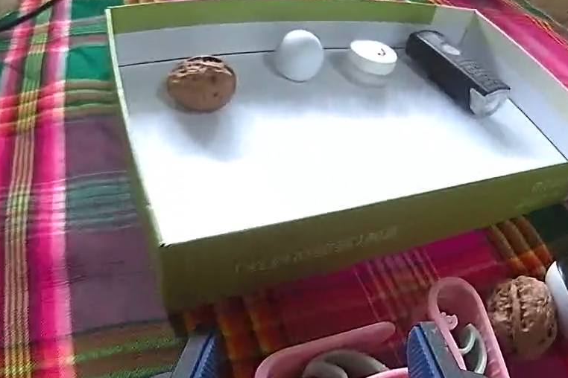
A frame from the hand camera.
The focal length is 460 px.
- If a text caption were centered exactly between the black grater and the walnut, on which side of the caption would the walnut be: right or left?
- left
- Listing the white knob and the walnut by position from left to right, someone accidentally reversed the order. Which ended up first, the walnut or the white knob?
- the white knob
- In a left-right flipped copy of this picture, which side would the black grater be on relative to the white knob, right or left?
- left
